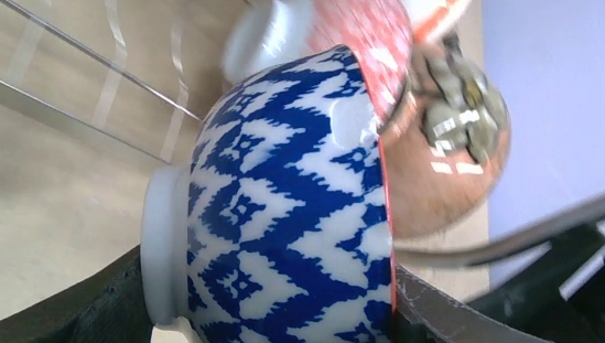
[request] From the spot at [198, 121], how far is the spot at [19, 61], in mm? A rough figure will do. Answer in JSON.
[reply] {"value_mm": 112}
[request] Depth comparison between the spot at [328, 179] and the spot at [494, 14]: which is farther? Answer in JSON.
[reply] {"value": "spot at [494, 14]"}
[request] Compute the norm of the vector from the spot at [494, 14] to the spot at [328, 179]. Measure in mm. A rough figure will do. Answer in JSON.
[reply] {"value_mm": 765}
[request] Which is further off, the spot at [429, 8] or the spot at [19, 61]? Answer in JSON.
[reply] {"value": "spot at [429, 8]"}
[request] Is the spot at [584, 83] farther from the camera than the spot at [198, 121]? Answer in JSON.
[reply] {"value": true}
